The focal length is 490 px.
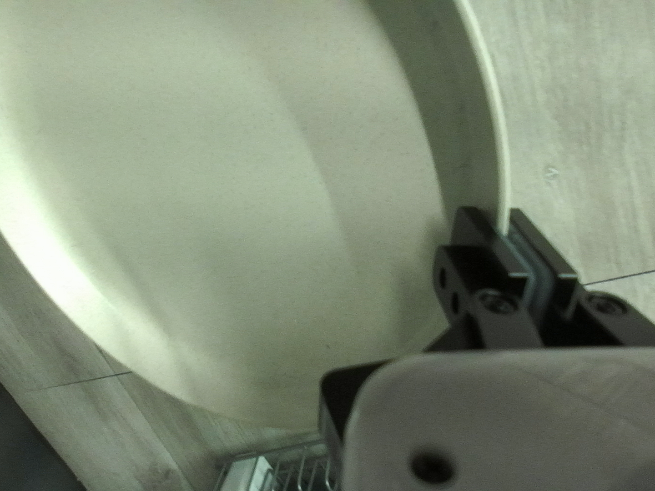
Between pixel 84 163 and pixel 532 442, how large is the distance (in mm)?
195

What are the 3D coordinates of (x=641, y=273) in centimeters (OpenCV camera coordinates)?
(19.8, 1.8, 32.6)

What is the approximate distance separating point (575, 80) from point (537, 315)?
20.7cm

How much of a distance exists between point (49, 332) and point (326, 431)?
0.452 m

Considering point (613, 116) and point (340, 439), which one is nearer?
point (340, 439)

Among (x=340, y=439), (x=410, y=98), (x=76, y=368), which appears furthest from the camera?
(x=76, y=368)

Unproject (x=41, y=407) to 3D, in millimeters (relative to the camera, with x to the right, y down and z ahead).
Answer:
(-318, 181, 524)

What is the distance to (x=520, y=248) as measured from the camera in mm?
135

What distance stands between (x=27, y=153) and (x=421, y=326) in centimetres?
17.6

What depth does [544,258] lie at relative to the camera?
0.129 metres

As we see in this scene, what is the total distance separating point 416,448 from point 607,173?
0.285 meters

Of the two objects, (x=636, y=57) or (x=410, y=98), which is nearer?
(x=410, y=98)

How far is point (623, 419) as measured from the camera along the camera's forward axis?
7.3cm

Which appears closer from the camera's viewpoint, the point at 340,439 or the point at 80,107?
the point at 340,439

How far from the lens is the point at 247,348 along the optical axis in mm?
217

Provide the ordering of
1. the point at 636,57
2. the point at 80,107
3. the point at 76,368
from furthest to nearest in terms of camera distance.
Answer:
the point at 76,368, the point at 636,57, the point at 80,107

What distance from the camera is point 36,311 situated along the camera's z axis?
45.0 cm

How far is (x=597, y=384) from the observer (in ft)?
0.257

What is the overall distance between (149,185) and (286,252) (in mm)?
64

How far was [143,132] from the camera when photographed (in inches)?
7.44

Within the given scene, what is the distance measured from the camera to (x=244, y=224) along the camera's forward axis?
0.196 meters

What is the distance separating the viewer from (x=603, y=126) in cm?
28.9

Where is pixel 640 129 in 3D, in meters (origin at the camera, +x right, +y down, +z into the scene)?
(0.174, -0.065, 0.287)
